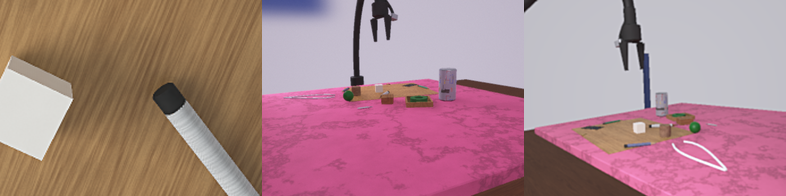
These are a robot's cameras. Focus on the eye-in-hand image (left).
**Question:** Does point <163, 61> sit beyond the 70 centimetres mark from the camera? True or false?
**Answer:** false

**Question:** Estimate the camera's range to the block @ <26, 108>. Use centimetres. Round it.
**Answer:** Its depth is about 30 centimetres.

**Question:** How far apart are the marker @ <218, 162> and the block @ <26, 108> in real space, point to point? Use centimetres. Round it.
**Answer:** approx 11 centimetres

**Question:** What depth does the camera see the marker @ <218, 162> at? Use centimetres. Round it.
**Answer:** Depth: 34 centimetres.

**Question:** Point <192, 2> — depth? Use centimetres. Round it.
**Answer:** The camera is 33 centimetres from point <192, 2>.

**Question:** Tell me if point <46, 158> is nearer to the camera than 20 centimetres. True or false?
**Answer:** false

